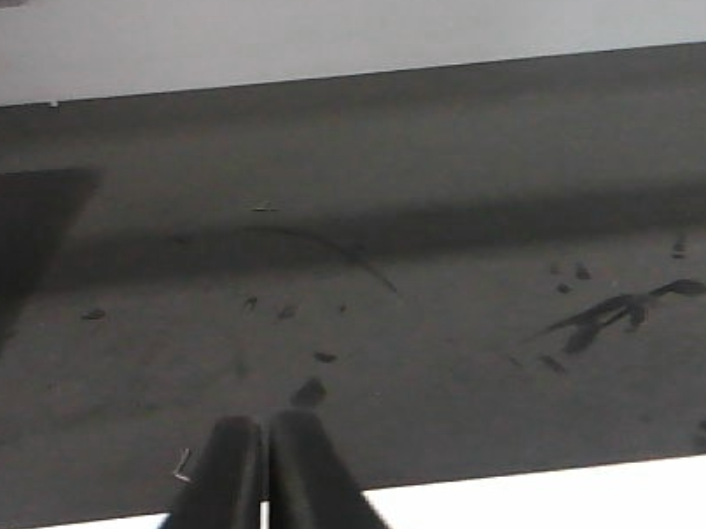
Between pixel (x=48, y=126) and pixel (x=212, y=454), the more distant from the lens is pixel (x=48, y=126).
Relative to the camera, pixel (x=322, y=512) sits at a depth of 3.5 in.
For pixel (x=554, y=479) versus pixel (x=16, y=35), the deeper object is pixel (x=16, y=35).
